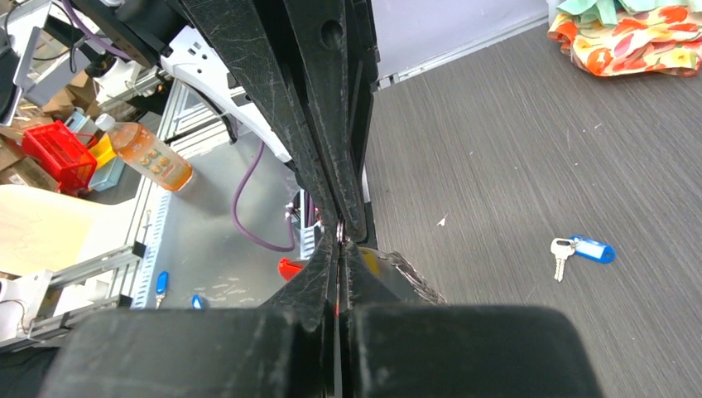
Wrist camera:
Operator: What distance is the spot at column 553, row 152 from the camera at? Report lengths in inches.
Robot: That's 19.3 inches.
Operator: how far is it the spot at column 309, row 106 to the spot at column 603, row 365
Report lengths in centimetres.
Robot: I'd say 40.5 centimetres.
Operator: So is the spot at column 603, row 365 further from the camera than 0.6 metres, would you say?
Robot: nope
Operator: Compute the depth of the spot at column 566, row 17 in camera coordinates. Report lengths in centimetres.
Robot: The depth is 51.8 centimetres.
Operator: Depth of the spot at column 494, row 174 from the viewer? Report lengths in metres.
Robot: About 0.510 metres.
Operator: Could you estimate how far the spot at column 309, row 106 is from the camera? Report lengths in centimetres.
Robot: It's 13.1 centimetres away.
